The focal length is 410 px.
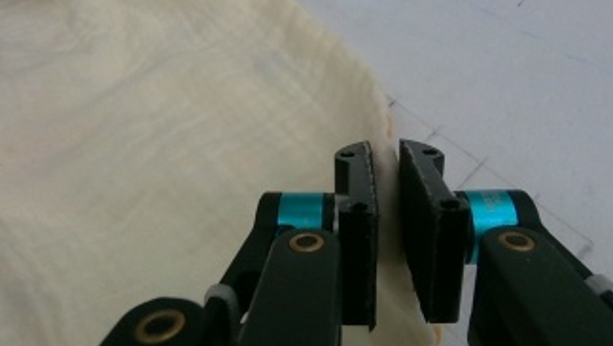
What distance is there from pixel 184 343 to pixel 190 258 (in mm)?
85

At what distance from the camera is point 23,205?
158 mm

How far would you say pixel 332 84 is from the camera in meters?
0.154

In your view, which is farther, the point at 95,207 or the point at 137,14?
the point at 137,14

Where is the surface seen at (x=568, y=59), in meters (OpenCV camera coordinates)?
(0.098, -0.042, 0.144)

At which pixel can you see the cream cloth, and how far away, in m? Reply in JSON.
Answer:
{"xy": [133, 152], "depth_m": 0.160}

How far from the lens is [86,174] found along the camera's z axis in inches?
6.26

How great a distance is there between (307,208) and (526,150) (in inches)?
3.52

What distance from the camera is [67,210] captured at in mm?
153

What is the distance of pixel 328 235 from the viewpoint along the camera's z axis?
0.230ft

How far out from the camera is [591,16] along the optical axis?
151mm

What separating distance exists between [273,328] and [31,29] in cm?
21.9

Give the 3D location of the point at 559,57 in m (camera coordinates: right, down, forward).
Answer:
(0.095, -0.043, 0.145)

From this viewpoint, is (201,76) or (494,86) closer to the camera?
(494,86)

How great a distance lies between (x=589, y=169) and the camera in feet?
0.406

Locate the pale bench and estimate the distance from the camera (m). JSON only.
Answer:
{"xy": [587, 59], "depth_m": 0.142}

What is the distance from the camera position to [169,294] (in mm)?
132

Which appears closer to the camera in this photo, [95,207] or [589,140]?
[589,140]
